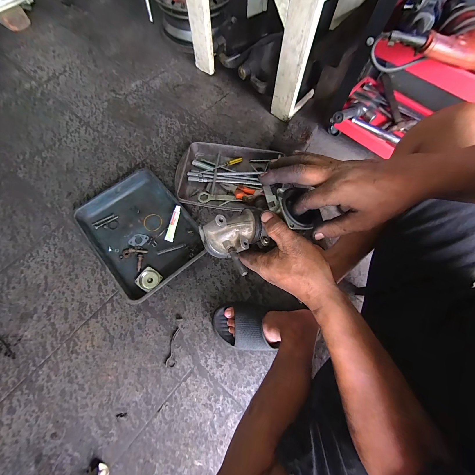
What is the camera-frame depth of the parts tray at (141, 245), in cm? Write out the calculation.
Edges: (108, 188), (172, 278)
Physical size parallel to the image plane ≈ 33.1 cm
Apparent size = √((172 − 108)² + (278 − 188)²) = 110 px
Focal length ≈ 220 px
Depth = focal length × physical size / apparent size = 220 × 33.1 / 110 = 66.2 cm
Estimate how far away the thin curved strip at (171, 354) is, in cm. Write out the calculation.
Edges: (181, 317), (168, 367)
Physical size parallel to the image plane ≈ 13.7 cm
Apparent size = √((181 − 168)² + (367 − 317)²) = 52 px
Depth = focal length × physical size / apparent size = 220 × 13.7 / 52 = 58.0 cm
